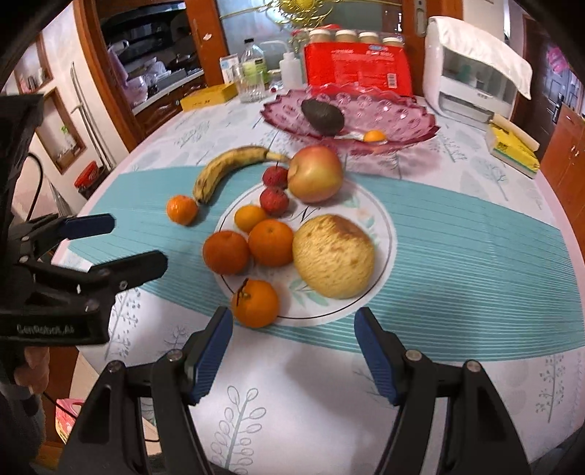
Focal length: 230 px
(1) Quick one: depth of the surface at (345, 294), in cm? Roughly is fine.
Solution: Looks like 17 centimetres.
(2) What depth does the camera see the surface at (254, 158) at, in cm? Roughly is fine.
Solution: Close to 31 centimetres.
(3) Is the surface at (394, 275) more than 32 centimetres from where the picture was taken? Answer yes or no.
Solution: No
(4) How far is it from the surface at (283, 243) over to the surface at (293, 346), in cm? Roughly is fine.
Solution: Around 9 centimetres, point to point.
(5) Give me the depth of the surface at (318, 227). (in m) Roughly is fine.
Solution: 0.17 metres from the camera.
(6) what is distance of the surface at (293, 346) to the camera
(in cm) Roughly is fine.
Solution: Its depth is about 17 centimetres.
